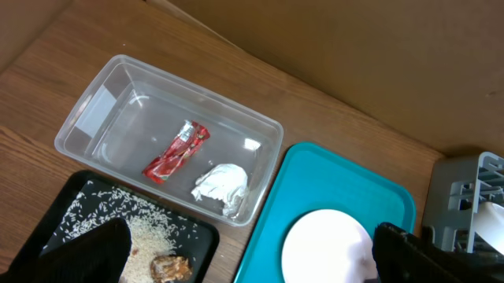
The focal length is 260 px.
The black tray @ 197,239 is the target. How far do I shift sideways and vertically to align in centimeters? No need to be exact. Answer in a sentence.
To point right at the black tray @ 197,239, I need to shift 10 centimetres to the left and 29 centimetres down.
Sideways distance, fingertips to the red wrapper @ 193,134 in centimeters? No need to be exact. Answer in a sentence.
Relative to the jaws, the side-to-side position of the red wrapper @ 193,134 is 11 centimetres to the left.
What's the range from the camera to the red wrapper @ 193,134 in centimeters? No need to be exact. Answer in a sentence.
The red wrapper @ 193,134 appears at a camera distance of 48 centimetres.
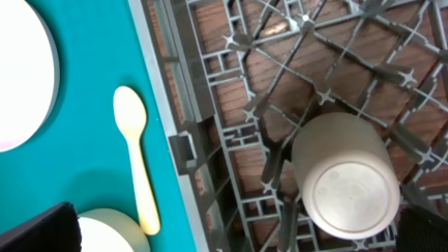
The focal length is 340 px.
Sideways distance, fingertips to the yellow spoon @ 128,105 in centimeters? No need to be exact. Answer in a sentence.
Relative to the jaws, the side-to-side position of the yellow spoon @ 128,105 is 11 centimetres to the left.
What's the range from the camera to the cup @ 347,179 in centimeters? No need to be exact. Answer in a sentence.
The cup @ 347,179 appears at a camera distance of 20 centimetres.
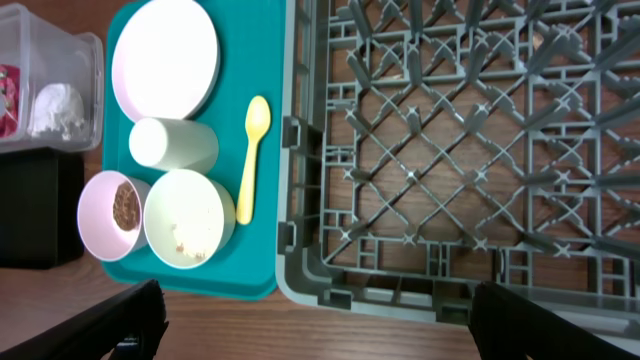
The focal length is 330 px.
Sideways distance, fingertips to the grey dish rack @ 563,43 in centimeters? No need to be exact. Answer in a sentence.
Relative to the jaws, the side-to-side position of the grey dish rack @ 563,43 is 19 centimetres to the right.
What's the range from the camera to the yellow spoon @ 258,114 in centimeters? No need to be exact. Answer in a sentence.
The yellow spoon @ 258,114 appears at a camera distance of 40 centimetres.
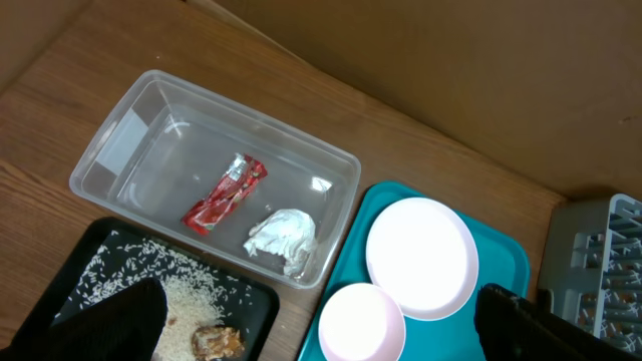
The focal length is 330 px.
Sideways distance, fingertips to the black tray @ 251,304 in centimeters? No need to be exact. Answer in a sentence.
Relative to the jaws, the side-to-side position of the black tray @ 251,304 is 10 centimetres to the left.
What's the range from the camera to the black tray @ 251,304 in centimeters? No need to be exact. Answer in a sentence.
The black tray @ 251,304 appears at a camera distance of 46 centimetres.
